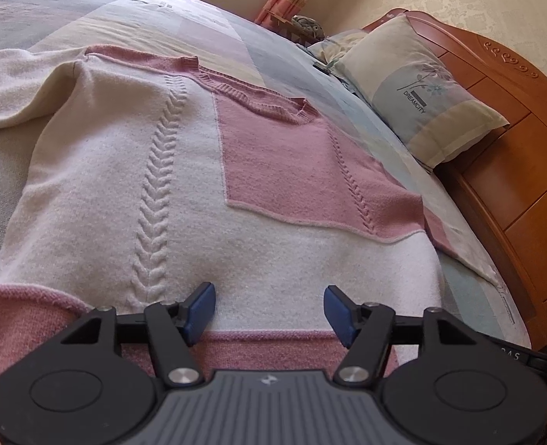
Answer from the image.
Q: Check which of the pillow at <422, 89> and point <304, 20> is farther from the camera. Use a full sentence.
A: Out of the pillow at <422, 89> and point <304, 20>, the one further from the camera is point <304, 20>.
Q: Measure the pillow at <422, 89> to point <331, 204>, straight line. Give it in mm. Use a full sentence.
A: Between the pillow at <422, 89> and point <331, 204>, the distance is 785 mm.
Q: Estimate the true distance between point <118, 110> and point <49, 255>. Give it in mm. Use a full sentence.
A: The vector from point <118, 110> to point <49, 255> has a length of 143 mm.
Q: I want to know how far point <484, 241> is from the camera. Give it in mm. Tell me briefly.
A: The camera is separated from point <484, 241> by 717 mm.
Q: Taking point <118, 110> as the reference, how far behind it is point <331, 204> in depth? Give it in mm. Use a full sentence.
A: Measured from the camera, point <331, 204> sits behind point <118, 110> by 87 mm.
